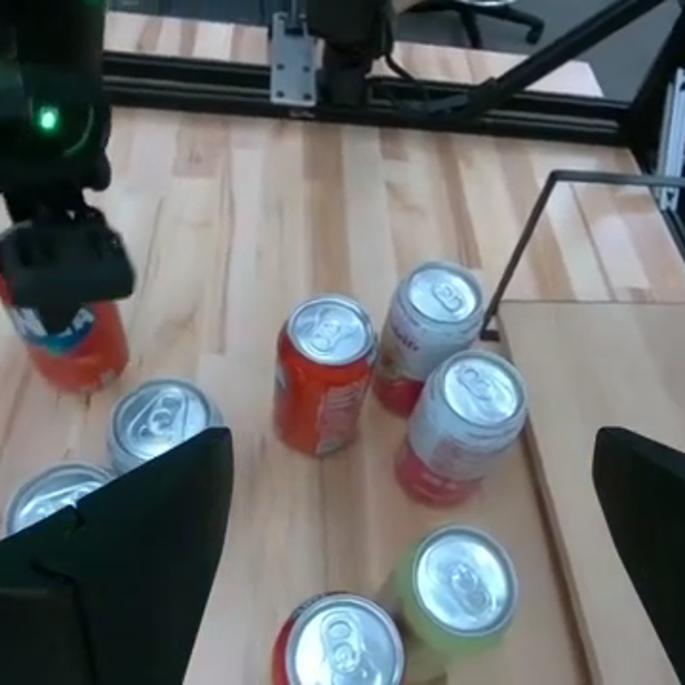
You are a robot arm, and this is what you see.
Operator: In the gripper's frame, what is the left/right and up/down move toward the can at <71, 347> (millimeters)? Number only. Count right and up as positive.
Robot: -210, -88
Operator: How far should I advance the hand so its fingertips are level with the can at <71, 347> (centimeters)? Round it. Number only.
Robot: 30
